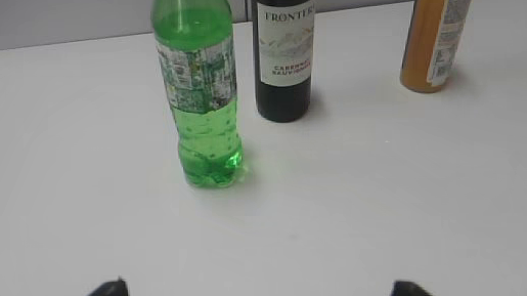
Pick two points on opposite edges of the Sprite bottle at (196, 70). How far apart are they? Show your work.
True size ≈ 6.0 cm
Endpoints: (160, 73), (234, 67)
Size in the image = √((234 − 160)² + (73 − 67)²) = 74 px
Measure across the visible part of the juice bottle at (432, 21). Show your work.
True size ≈ 5.4 cm
Endpoints: (412, 16), (462, 29)
Size in the image = √((462 − 412)² + (29 − 16)²) = 52 px
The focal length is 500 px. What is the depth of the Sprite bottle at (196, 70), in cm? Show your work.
Distance from the camera = focal length × true size / size in the image = 500 × 6.0 / 74 = 40.5 cm
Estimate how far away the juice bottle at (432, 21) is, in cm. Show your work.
Distance from the camera = focal length × true size / size in the image = 500 × 5.4 / 52 = 51.9 cm
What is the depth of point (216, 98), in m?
0.412
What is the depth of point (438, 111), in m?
0.572
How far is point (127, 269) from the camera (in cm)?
43.2
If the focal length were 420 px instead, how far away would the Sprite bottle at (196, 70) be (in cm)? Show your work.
Distance from the camera = focal length × true size / size in the image = 420 × 6.0 / 74 = 34.1 cm
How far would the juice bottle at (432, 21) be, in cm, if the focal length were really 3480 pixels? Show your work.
Distance from the camera = focal length × true size / size in the image = 3480 × 5.4 / 52 = 361.4 cm
